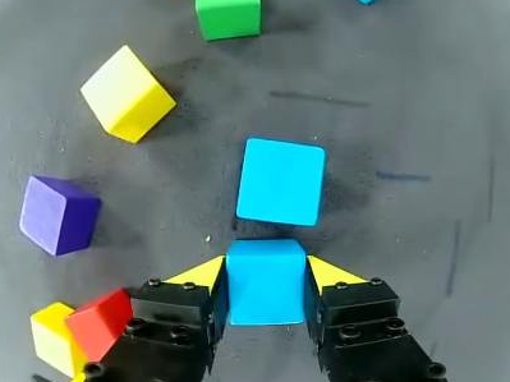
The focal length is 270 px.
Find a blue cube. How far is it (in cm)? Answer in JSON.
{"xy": [283, 171], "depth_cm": 9.8}
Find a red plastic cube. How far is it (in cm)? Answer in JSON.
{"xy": [95, 325], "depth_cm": 8.5}
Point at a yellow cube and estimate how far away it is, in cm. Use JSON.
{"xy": [123, 95], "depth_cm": 9.8}
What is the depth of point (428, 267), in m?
0.127
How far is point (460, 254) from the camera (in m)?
0.129
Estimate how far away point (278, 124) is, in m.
0.131
